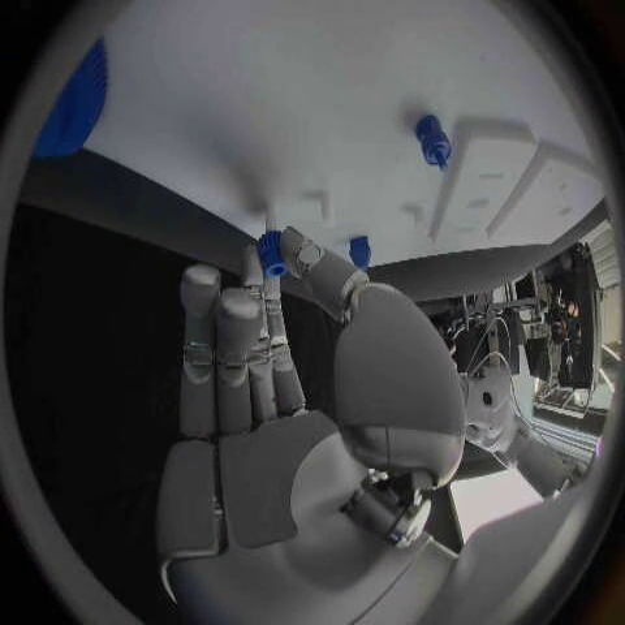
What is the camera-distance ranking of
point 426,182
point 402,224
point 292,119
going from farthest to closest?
point 402,224 > point 426,182 > point 292,119

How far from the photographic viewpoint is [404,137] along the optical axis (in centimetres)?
6.4

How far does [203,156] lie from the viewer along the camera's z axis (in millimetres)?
69

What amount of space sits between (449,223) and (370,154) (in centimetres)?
10.7

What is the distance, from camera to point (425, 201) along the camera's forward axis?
106mm

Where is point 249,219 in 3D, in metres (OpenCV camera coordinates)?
(-0.046, -0.059, 0.128)

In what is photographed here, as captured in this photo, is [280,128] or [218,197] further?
[218,197]

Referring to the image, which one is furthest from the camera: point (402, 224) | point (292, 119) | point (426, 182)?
point (402, 224)

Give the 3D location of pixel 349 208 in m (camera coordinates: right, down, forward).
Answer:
(0.033, -0.064, 0.123)

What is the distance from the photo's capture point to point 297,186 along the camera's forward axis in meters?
0.10

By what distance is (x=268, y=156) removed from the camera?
0.08 metres

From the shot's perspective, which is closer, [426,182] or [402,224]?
[426,182]

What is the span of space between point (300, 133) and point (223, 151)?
0.131ft

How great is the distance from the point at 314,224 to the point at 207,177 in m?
0.09

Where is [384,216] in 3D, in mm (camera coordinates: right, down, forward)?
(65, -65, 131)

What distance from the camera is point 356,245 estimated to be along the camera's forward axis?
0.16m

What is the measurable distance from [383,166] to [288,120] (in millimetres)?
58

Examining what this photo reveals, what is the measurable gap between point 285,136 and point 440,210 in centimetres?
12.5

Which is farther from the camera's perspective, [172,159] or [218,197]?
[218,197]

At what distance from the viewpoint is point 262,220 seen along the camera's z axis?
13.1 centimetres

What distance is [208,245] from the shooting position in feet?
0.55

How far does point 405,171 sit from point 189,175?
5.13 inches

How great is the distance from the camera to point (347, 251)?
0.20 metres
